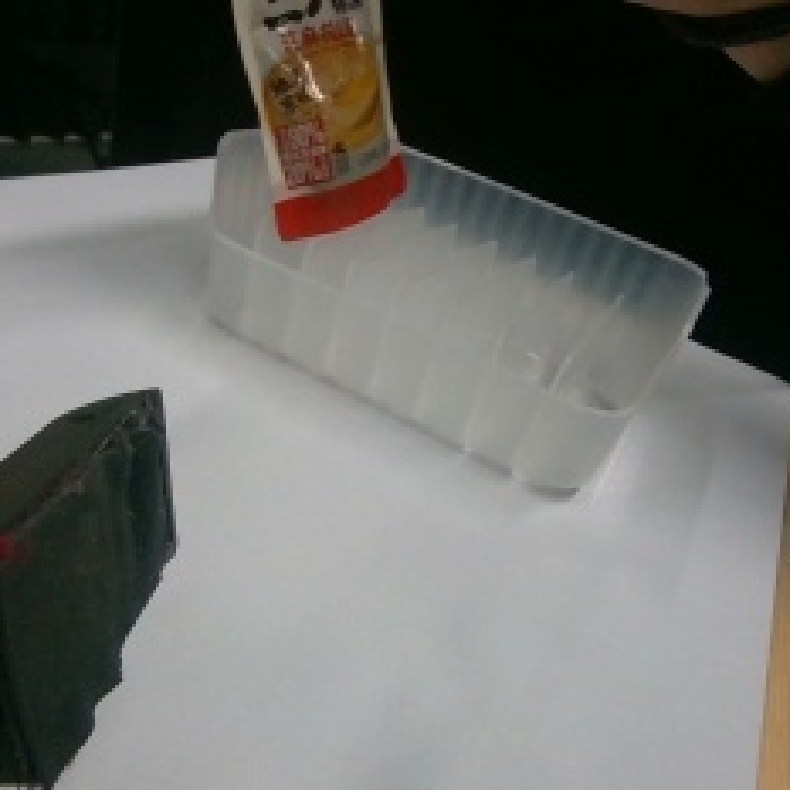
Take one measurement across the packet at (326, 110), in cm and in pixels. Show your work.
Physical size ≈ 6.4 cm
Opposite edges: (261, 121), (389, 100)
Apparent size = √((389 − 261)² + (121 − 100)²) = 130 px
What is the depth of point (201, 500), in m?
0.27
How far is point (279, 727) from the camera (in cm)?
20.1
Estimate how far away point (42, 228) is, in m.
0.42
